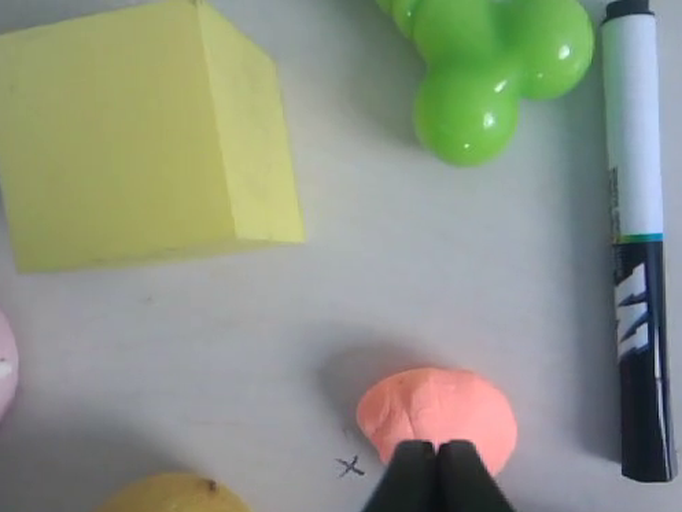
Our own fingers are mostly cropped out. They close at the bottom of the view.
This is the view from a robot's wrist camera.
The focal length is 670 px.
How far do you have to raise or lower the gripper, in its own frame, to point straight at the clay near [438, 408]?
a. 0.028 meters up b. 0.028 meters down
b. 0.028 meters down
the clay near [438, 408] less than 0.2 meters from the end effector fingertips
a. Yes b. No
a. Yes
